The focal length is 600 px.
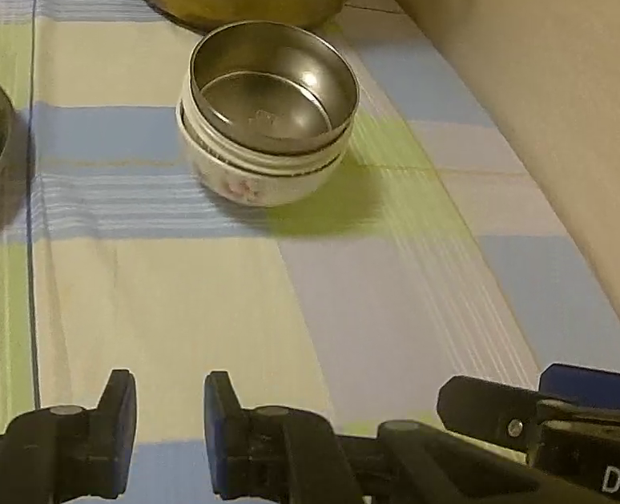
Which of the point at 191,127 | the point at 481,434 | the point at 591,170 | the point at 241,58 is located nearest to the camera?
the point at 481,434

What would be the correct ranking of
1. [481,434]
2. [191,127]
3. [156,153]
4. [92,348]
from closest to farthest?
1. [481,434]
2. [92,348]
3. [191,127]
4. [156,153]

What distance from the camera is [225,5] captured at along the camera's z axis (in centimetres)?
54.5

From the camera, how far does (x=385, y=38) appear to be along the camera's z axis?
680 mm

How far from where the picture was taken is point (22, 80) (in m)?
0.47

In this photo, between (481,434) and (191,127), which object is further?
(191,127)

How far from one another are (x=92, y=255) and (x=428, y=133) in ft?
1.15

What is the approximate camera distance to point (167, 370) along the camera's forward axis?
1.127ft

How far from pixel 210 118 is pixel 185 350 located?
5.66 inches

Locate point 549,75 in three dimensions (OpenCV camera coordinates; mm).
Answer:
(250, -172, 556)

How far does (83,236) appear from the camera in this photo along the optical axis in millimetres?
386

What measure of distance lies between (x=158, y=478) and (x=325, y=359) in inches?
5.20

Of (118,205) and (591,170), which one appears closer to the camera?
(118,205)

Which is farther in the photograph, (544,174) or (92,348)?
(544,174)

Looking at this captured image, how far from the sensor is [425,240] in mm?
477

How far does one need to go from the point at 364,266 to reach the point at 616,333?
0.799 ft

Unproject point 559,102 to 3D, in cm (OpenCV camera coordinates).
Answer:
(25.5, -14.2, 54.9)

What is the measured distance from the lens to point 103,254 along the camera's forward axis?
1.251ft

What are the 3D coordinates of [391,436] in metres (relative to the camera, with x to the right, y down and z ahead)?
(0.014, 0.030, 0.096)

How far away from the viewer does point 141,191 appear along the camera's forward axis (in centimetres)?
42.6

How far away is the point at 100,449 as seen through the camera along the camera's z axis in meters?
0.09

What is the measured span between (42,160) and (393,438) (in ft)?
1.31

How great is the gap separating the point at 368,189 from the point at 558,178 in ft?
0.70
